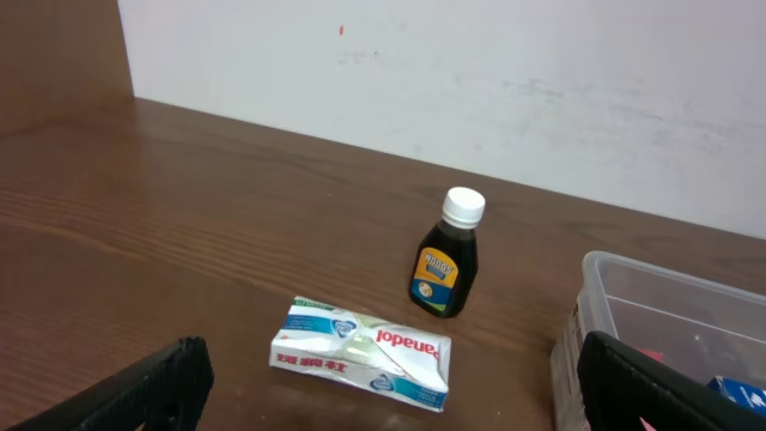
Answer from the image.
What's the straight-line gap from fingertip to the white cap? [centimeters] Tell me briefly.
It measures 20.6 centimetres.
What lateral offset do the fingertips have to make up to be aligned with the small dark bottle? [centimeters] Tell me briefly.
4.8 centimetres to the right or so.
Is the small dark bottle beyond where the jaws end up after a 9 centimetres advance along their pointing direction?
yes
